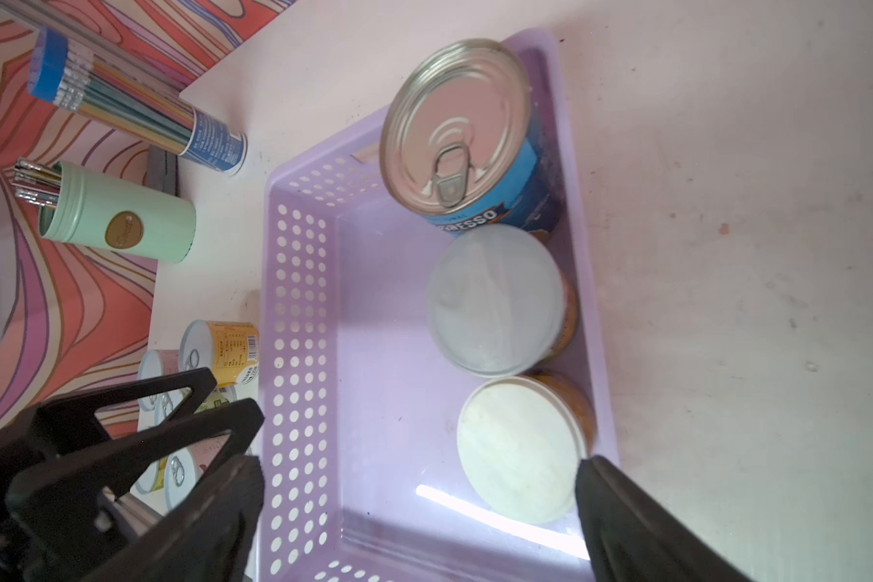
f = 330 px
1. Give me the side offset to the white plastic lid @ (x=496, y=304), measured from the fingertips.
right by 0.037 m
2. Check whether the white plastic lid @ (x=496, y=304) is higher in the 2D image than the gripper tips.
yep
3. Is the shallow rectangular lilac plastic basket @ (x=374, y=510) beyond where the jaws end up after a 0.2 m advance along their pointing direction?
nope
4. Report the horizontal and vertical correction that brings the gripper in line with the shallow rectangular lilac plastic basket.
left by 0.047 m, then down by 0.214 m
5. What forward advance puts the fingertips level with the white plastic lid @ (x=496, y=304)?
around 0.088 m
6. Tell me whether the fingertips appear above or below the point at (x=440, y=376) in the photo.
below
